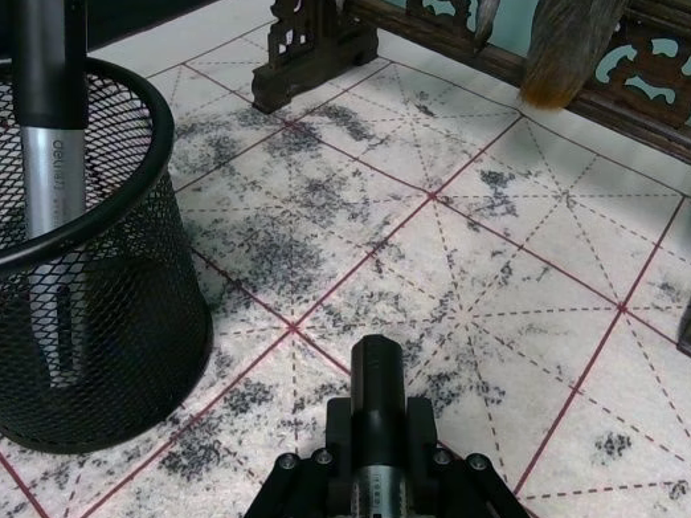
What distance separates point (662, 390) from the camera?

Approx. 19.7cm.

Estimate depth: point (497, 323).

Approx. 21.4cm.

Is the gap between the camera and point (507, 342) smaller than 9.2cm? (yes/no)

No.

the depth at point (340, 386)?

Approx. 19.5cm.

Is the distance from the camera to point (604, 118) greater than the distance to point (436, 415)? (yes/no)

Yes.

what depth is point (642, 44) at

Approx. 20.2cm.

